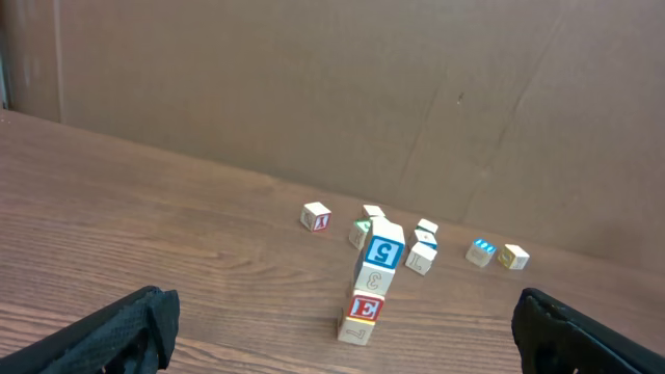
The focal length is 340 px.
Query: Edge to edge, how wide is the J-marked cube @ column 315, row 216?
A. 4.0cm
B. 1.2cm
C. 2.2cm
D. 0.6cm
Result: A
